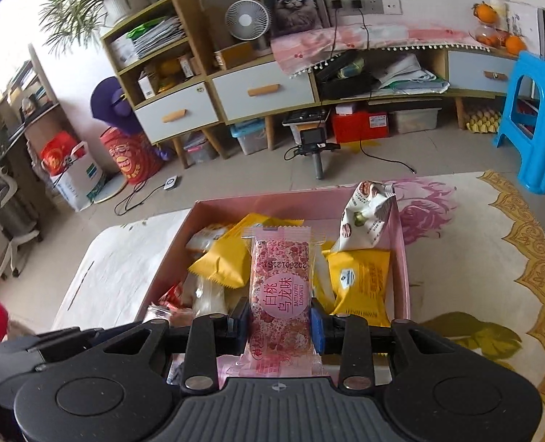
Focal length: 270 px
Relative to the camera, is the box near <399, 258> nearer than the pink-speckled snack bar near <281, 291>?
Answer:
Nope
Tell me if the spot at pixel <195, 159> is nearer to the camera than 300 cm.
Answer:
Yep
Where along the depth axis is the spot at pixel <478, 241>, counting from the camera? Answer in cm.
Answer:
Depth: 23.7 cm.
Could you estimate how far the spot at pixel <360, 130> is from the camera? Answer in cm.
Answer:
100.7 cm from the camera.
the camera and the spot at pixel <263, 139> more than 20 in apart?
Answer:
Yep
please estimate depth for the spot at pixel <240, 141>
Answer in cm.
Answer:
Maybe 115.3 cm.
